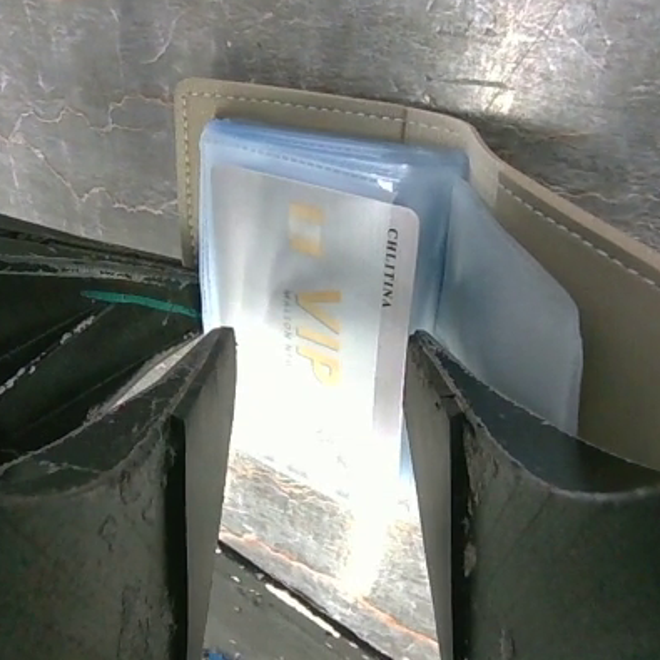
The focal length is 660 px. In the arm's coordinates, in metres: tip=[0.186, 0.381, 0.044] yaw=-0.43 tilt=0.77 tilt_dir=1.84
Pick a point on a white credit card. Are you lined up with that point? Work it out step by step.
White credit card: at (308, 264)
Where the gripper would land if it went straight down: (330, 335)
Gap right in the image ≈ -0.006 m
Gap up in the image ≈ 0.017 m
Image right, in the arm's axes = (cos(yaw), sin(yaw)) = (cos(-0.43), sin(-0.43)) = (0.909, -0.417)
Image up, in the arm's axes = (-sin(yaw), cos(yaw)) = (0.417, 0.909)
Move = gap right × image right + gap up × image up = -0.006 × (0.909, -0.417) + 0.017 × (0.417, 0.909) = (0.002, 0.018) m
Goal = tip + move = (0.186, 0.381) + (0.002, 0.018) = (0.188, 0.399) m
Distance to move = √(0.002² + 0.018²) = 0.018 m
Lined up (within 0.02 m)? 0.018 < 0.02, so yes
